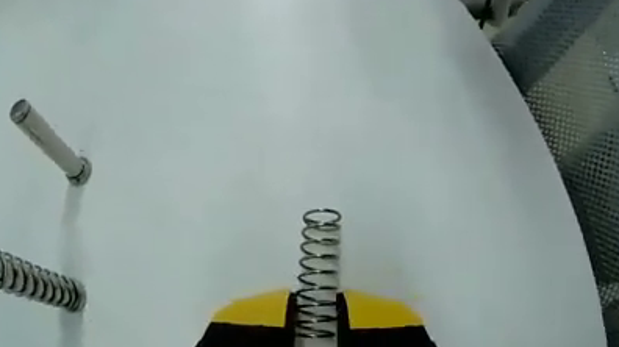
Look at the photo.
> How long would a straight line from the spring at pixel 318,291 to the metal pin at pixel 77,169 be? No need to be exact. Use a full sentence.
Taking depth into account, the spring at pixel 318,291 and the metal pin at pixel 77,169 are 14 centimeters apart.
